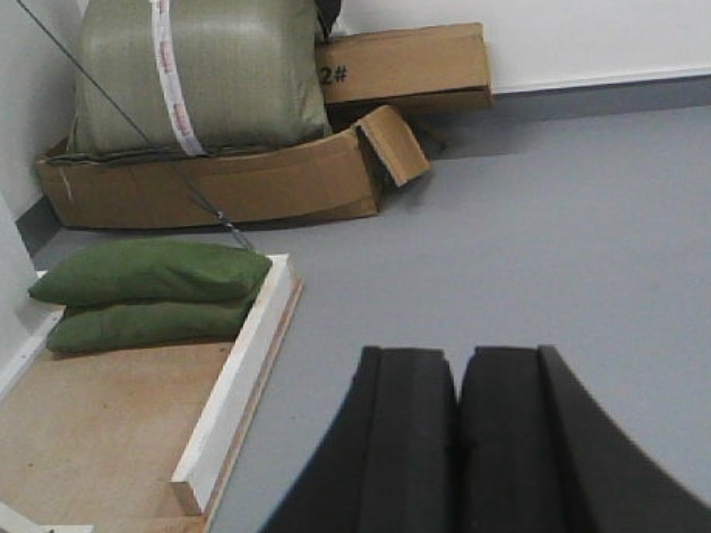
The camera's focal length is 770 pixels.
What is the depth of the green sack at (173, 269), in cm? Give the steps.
Real size ≈ 45.8 cm
Edges: (45, 274), (269, 266)
Size in the image = √((269 - 45)² + (274 - 266)²) = 224 px
Depth = focal length × real size / size in the image = 770 × 45.8 / 224 = 157.4 cm
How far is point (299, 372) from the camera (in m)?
1.53
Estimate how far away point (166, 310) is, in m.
1.59
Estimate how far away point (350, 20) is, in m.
2.38
